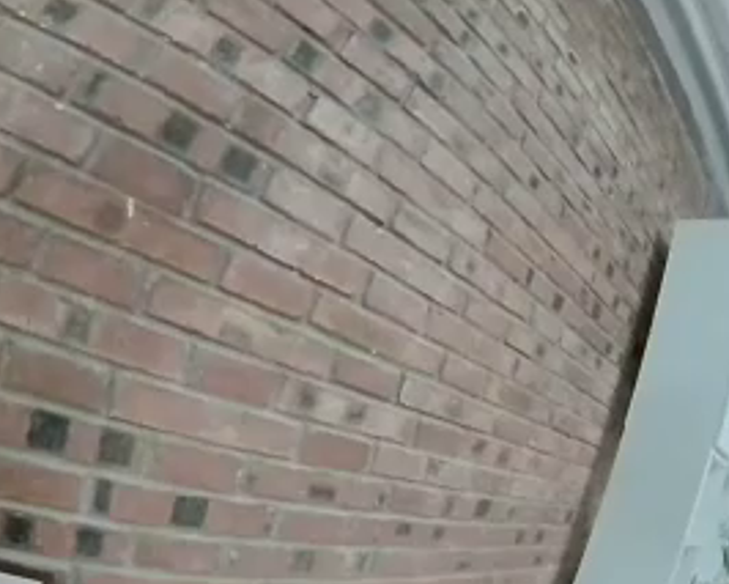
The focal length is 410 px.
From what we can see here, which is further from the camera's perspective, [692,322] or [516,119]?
[692,322]

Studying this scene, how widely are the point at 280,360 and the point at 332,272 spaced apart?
137mm

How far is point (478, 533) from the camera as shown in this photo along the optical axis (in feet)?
2.35

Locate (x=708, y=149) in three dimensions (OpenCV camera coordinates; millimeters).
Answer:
(1407, -711, 1411)

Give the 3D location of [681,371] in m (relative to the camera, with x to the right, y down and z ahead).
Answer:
(0.799, 0.172, 0.843)

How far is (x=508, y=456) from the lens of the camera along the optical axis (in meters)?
0.76

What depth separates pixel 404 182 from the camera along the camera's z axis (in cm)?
64.3

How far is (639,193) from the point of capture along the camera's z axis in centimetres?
104.1

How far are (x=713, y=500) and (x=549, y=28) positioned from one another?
1261 millimetres

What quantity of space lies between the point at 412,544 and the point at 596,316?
27.46 inches

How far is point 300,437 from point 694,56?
1.71 metres

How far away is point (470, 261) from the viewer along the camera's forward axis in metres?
0.71

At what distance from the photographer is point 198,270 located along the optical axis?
50.3cm

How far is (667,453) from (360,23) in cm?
109.2

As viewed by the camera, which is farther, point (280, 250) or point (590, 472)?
point (590, 472)

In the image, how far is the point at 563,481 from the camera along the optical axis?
0.87m

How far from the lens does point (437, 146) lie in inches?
26.56

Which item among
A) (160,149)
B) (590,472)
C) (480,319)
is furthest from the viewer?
(590,472)

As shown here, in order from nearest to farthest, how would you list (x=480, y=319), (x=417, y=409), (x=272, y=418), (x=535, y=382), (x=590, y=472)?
(x=272, y=418)
(x=417, y=409)
(x=480, y=319)
(x=535, y=382)
(x=590, y=472)

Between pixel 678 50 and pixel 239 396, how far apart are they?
170.9 centimetres

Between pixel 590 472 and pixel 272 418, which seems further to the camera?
pixel 590 472

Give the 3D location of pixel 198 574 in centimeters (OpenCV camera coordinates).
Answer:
(-23.9, 35.0, 46.8)

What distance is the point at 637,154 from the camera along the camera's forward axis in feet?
3.39
